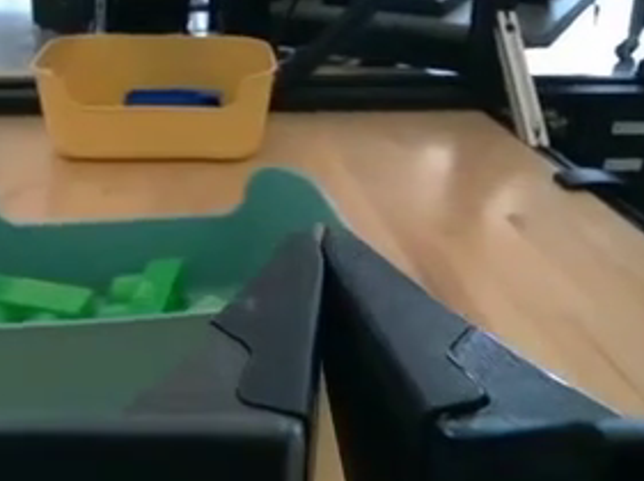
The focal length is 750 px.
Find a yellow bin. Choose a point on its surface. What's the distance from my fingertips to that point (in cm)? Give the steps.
Where the fingertips would meet: at (318, 277), depth ≈ 11.0 cm
Yellow bin: at (92, 67), depth ≈ 68.6 cm
Forward = object depth - fingertip depth = 68.6 - 11.0 = 57.6 cm
Right of the fingertips ≈ -15.5 cm
Down from the fingertips ≈ -9.3 cm
Total distance = √(forward² + right² + down²) = √(57.6² + (-15.5)² + (-9.3)²) = 60.4 cm
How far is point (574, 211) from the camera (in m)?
0.557
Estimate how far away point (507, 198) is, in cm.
57.6
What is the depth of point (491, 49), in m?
0.778
